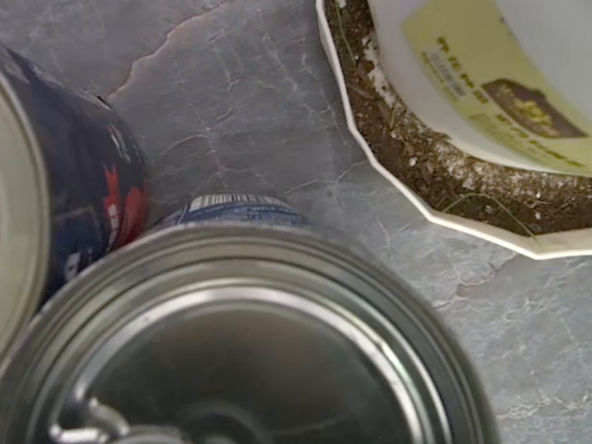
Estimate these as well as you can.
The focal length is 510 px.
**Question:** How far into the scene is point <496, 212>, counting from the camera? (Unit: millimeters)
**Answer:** Approximately 194 mm.

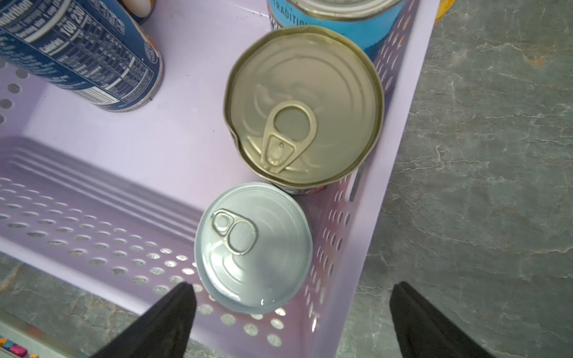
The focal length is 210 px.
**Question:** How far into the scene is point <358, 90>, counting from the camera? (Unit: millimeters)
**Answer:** Approximately 98 mm.

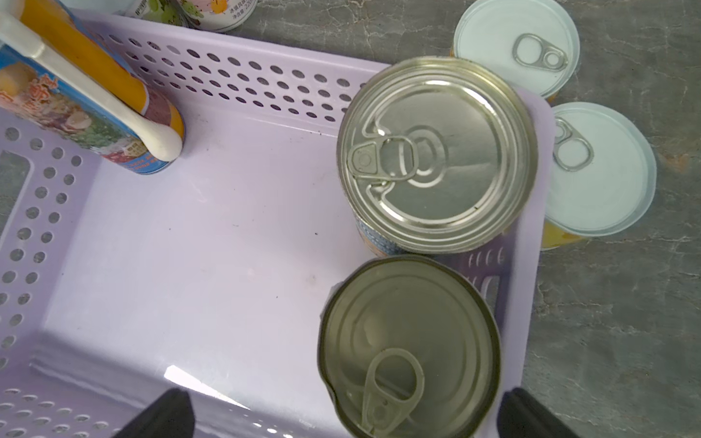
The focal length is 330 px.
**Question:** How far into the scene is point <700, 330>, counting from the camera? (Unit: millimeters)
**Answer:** Approximately 226 mm.

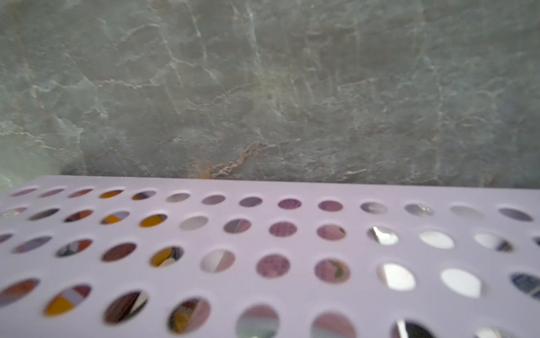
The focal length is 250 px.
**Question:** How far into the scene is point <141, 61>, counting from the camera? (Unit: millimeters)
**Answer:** Approximately 106 mm.

